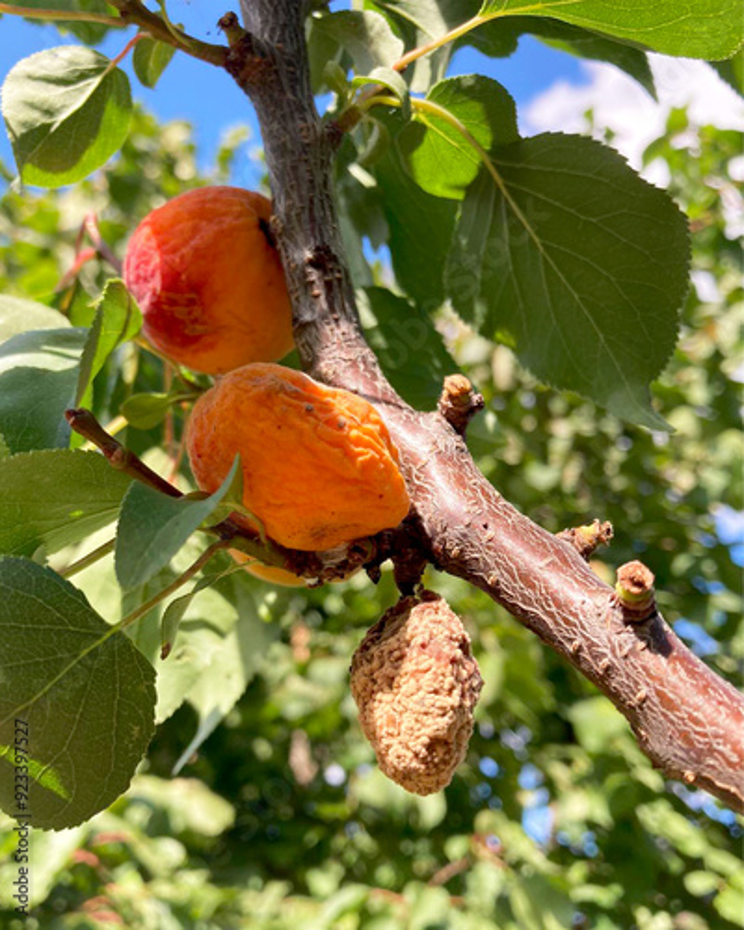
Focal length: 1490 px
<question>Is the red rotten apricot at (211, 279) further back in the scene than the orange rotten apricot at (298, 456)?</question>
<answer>Yes.</answer>
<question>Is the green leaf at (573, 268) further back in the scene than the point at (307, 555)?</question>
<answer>Yes.</answer>
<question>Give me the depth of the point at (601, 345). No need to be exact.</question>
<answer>The camera is 35cm from the point at (601, 345).</answer>
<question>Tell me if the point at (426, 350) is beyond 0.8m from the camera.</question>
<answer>No.</answer>
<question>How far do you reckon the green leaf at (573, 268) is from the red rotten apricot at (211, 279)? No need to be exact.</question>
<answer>My estimate is 9cm.</answer>
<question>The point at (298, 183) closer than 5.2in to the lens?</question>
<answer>No.</answer>
